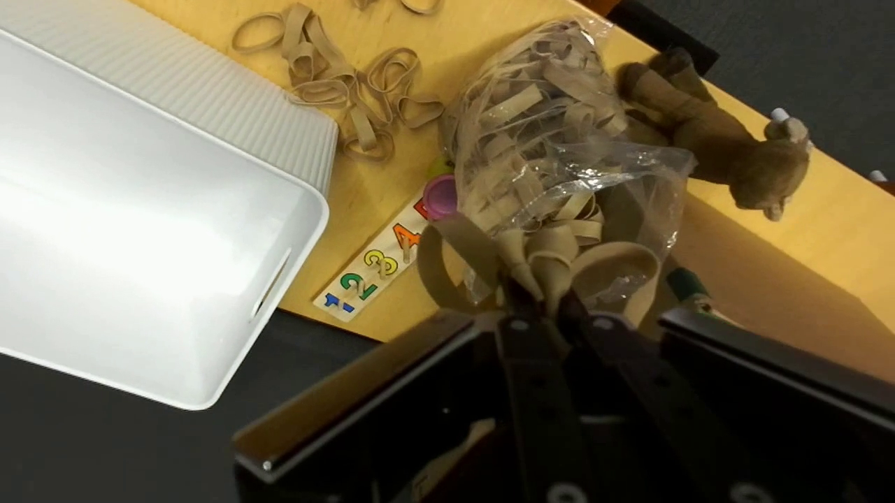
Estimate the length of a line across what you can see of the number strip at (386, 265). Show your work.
Physical size ≈ 5.4 cm
Opposite edges: (366, 245), (398, 276)
Size in the image = √((398 - 366)² + (276 - 245)²) = 45 px
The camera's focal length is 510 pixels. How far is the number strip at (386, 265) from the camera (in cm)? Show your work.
Distance = focal length × physical size / size in the image = 510 × 5.4 / 45 = 61.2 cm
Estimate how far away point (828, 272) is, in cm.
64.8
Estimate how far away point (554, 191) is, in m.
0.29
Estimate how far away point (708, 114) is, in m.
0.44
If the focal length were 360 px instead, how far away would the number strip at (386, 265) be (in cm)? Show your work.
Distance = focal length × physical size / size in the image = 360 × 5.4 / 45 = 43.2 cm
